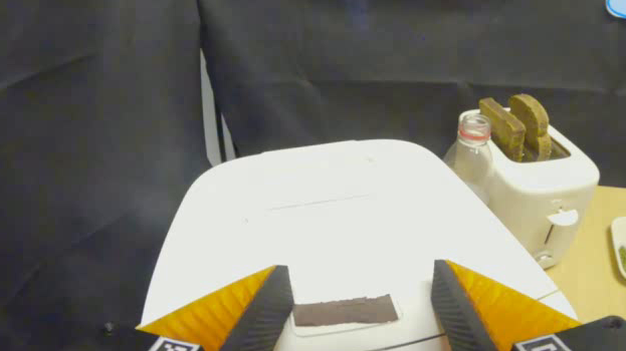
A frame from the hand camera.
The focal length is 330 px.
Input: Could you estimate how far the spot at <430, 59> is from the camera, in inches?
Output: ~22.7 in
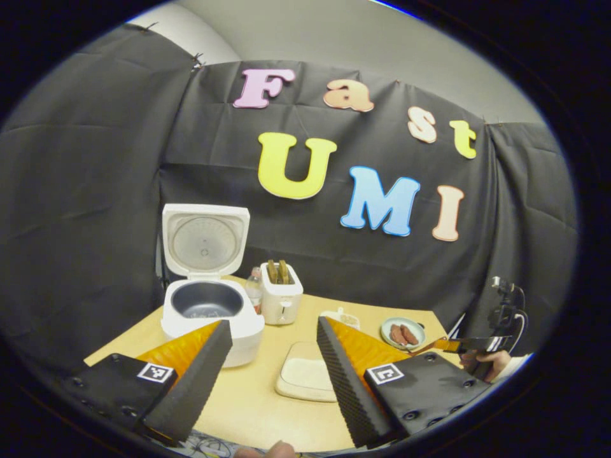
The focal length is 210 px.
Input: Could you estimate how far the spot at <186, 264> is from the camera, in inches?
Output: ~22.5 in
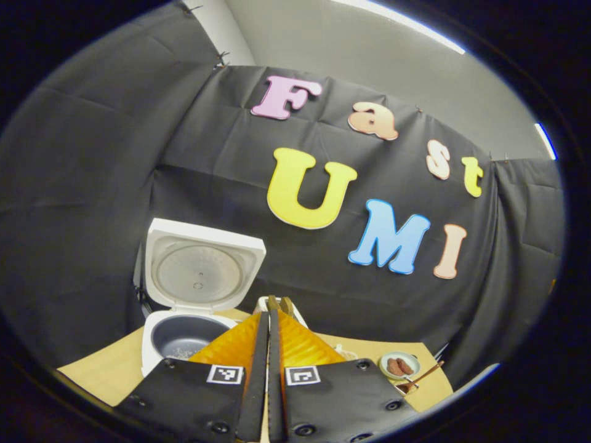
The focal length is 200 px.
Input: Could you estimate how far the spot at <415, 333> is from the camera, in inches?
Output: ~32.8 in
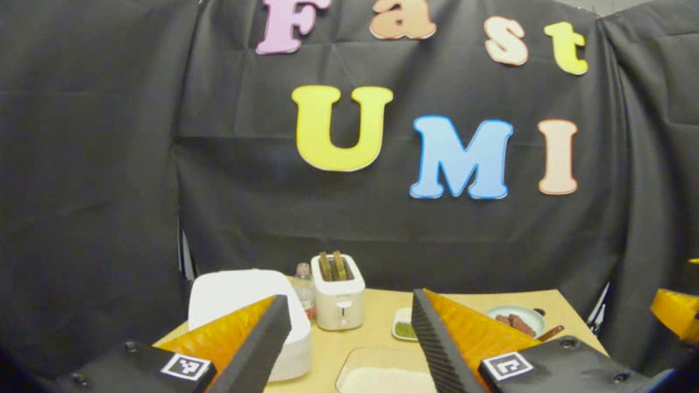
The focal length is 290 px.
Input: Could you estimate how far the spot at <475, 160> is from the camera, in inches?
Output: ~36.0 in
